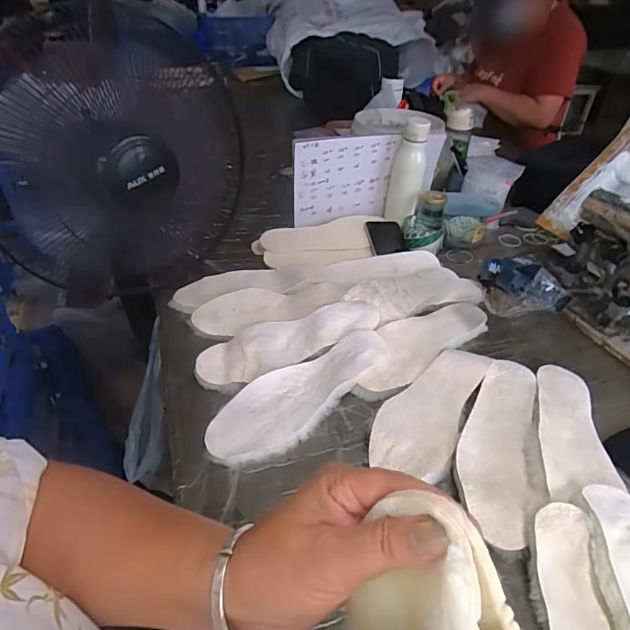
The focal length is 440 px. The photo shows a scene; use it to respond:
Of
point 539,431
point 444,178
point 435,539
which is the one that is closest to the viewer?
point 435,539

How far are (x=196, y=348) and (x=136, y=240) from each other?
0.30 metres

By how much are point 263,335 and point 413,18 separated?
176.5 centimetres

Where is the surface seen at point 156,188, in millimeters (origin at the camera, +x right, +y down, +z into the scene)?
(-253, -202, 707)

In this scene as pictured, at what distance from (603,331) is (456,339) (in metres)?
0.25

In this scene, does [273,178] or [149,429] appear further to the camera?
[273,178]

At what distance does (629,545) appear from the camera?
0.42 m

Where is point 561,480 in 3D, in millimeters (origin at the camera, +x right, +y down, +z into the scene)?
(266, 179, 478)

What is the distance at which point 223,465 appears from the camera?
495mm

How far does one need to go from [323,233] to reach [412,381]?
0.41 metres

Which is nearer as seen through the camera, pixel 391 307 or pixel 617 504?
pixel 617 504

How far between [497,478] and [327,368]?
9.69 inches

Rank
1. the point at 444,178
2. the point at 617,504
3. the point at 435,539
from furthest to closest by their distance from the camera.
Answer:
1. the point at 444,178
2. the point at 617,504
3. the point at 435,539

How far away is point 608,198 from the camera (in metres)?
0.68

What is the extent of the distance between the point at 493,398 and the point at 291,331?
29.7 centimetres

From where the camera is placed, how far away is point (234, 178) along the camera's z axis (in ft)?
2.90

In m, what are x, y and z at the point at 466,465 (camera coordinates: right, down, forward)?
(0.172, 0.170, 0.500)

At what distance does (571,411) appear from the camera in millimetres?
565

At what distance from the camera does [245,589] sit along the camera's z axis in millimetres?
220

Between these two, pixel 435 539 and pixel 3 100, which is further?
pixel 3 100

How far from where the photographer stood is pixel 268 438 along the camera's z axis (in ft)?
1.69

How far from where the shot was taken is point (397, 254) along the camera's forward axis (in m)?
0.84

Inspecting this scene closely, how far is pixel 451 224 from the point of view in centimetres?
91.1
